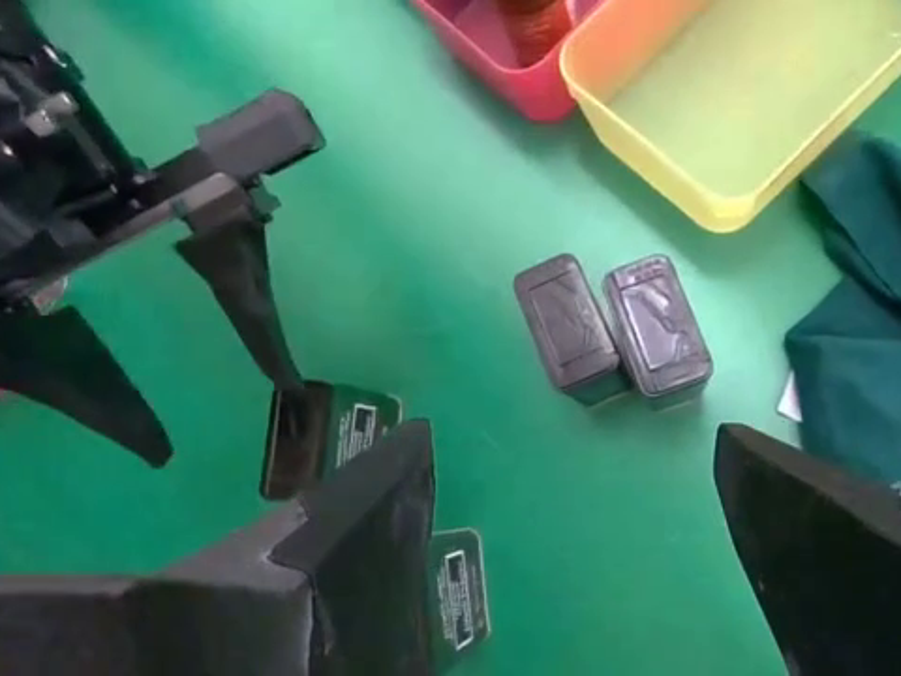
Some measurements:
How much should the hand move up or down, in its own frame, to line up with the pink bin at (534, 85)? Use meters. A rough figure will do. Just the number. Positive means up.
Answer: +0.07
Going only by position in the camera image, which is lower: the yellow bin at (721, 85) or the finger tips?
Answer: the finger tips
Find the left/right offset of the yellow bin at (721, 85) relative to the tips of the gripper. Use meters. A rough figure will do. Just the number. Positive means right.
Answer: +0.10
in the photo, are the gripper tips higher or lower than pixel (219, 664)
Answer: higher
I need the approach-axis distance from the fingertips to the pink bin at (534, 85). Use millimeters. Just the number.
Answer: 259
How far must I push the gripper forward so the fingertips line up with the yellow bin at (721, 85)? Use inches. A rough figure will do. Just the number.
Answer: 11
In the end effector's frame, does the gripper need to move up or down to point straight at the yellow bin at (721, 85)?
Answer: up
